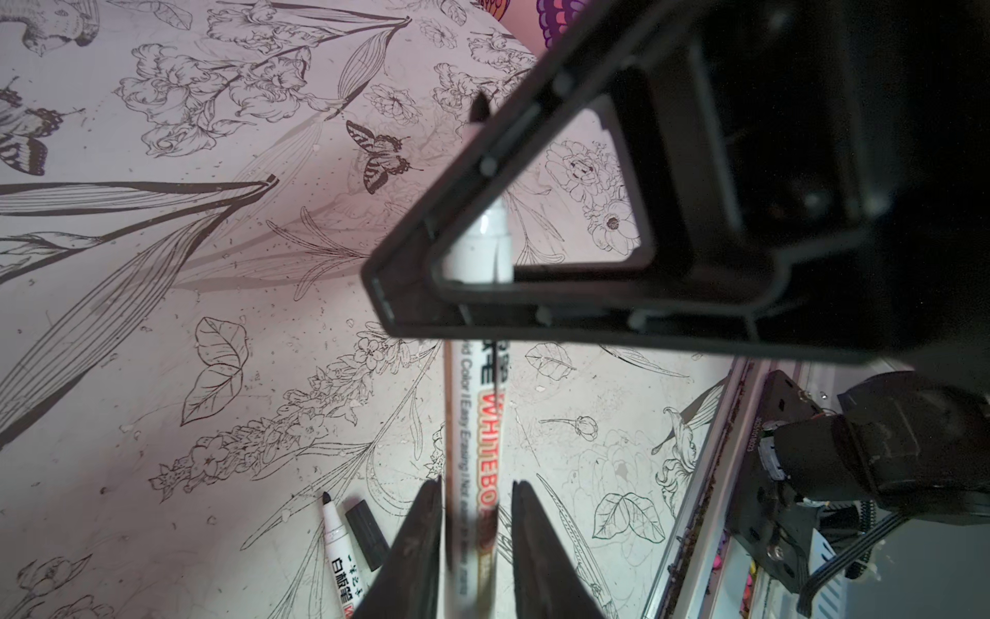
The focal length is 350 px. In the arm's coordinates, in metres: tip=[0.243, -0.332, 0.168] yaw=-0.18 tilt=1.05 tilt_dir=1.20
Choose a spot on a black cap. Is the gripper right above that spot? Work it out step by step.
Black cap: at (362, 523)
Spot straight below the gripper: (472, 503)
Error right in the image ~ -0.020 m
Error up in the image ~ -0.001 m
Image right, in the arm's axes = (cos(yaw), sin(yaw)) = (cos(-0.18), sin(-0.18)) = (0.984, -0.179)
Image up, in the arm's axes = (-sin(yaw), cos(yaw)) = (0.179, 0.984)
Move = error right * image right + error up * image up = -0.020 * (0.984, -0.179) + (-0.001) * (0.179, 0.984) = (-0.020, 0.003) m
Goal = tip + move = (0.243, -0.332) + (-0.020, 0.003) = (0.223, -0.329) m
Distance to move = sqrt((-0.020)**2 + 0.003**2) = 0.02022 m
Lined up (within 0.02 m)? 0.02022 >= 0.02, so no
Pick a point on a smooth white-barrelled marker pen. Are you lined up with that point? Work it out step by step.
Smooth white-barrelled marker pen: at (342, 555)
Spot straight below the gripper: (472, 503)
Error right in the image ~ -0.030 m
Error up in the image ~ -0.016 m
Image right, in the arm's axes = (cos(yaw), sin(yaw)) = (cos(-0.18), sin(-0.18)) = (0.984, -0.179)
Image up, in the arm's axes = (-sin(yaw), cos(yaw)) = (0.179, 0.984)
Move = error right * image right + error up * image up = -0.030 * (0.984, -0.179) + (-0.016) * (0.179, 0.984) = (-0.032, -0.010) m
Goal = tip + move = (0.243, -0.332) + (-0.032, -0.010) = (0.211, -0.342) m
Distance to move = sqrt((-0.032)**2 + (-0.010)**2) = 0.034 m
Lined up (within 0.02 m)? 0.034 >= 0.02, so no
